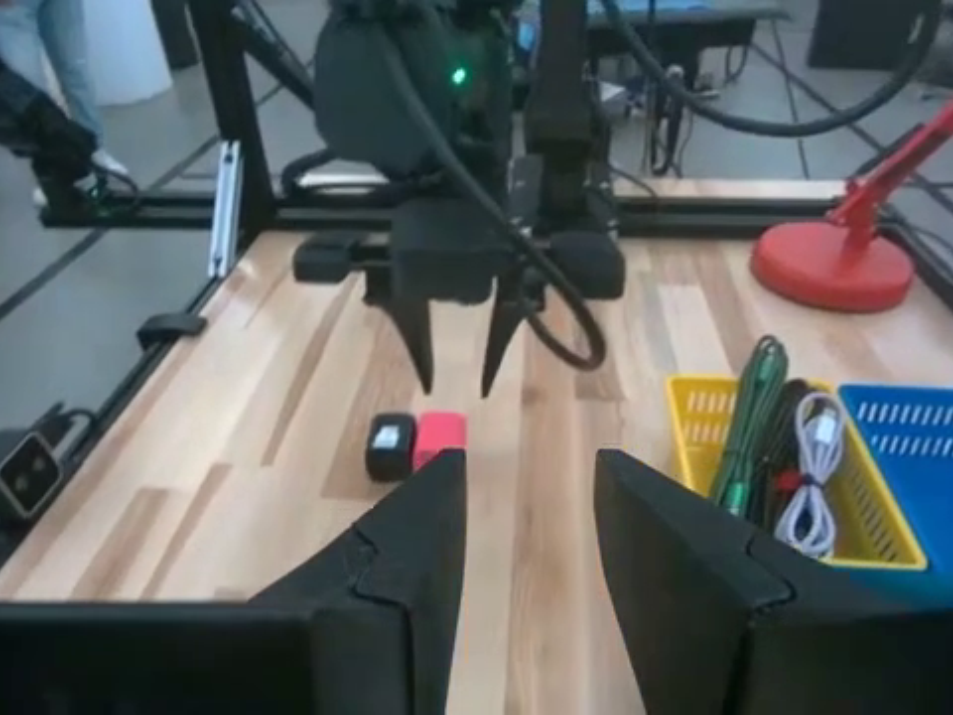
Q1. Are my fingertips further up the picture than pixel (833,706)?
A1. yes

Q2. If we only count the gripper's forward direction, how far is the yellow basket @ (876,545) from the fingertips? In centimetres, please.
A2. 20.2

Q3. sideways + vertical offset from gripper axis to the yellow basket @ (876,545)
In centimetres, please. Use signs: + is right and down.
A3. (21.4, 16.4)

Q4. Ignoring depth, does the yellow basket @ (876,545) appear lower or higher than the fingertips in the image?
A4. lower

